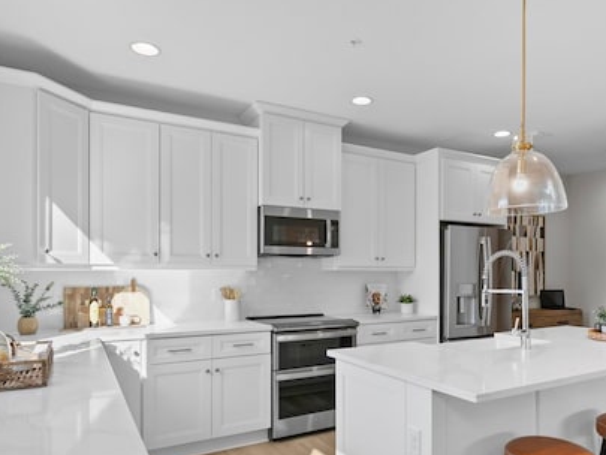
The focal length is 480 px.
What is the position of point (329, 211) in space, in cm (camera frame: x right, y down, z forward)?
(25, -13, 419)

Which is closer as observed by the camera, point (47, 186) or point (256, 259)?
point (47, 186)

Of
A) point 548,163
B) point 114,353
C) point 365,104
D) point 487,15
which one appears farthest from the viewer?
point 365,104

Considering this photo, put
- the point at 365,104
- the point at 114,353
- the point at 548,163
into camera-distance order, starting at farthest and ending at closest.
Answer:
the point at 365,104 > the point at 114,353 > the point at 548,163

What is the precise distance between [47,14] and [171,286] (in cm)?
199

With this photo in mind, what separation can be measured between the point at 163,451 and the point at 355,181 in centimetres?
267

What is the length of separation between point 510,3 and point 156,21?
1.81 metres

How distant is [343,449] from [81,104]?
278 centimetres

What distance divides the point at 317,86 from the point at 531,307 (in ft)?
14.6

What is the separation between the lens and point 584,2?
7.40ft

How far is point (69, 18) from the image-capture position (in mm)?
2762

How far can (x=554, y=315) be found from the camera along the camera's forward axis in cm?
562

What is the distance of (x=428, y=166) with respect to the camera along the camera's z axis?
4.62 metres

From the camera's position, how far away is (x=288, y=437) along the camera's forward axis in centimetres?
366

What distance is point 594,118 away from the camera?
3941 millimetres

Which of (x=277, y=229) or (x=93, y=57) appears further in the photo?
(x=277, y=229)

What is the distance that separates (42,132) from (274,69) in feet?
4.85

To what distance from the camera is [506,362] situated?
1997 millimetres

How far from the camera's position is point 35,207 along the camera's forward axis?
3.18 metres

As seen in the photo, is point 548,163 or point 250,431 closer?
point 548,163

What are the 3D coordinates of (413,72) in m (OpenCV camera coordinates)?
(0.74, -1.02, 3.18)

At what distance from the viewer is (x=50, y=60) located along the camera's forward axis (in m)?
3.30

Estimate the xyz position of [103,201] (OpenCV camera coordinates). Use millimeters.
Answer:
(-1334, -165, 3506)
